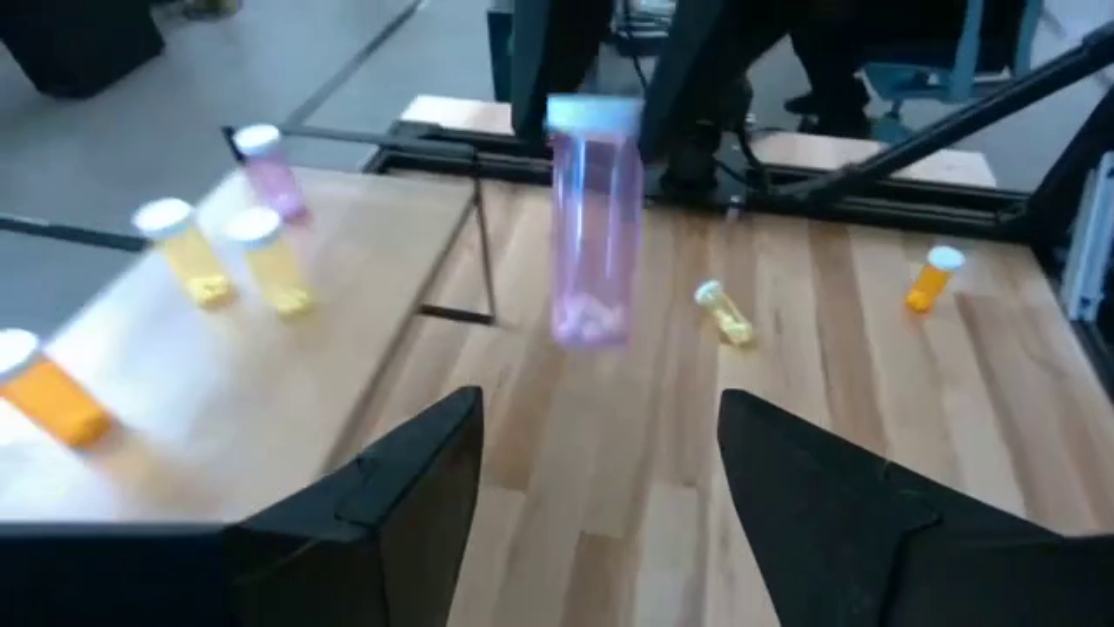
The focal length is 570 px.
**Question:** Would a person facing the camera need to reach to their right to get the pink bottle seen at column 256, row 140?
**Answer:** Yes

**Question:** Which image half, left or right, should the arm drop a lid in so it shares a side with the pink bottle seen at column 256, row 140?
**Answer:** Left

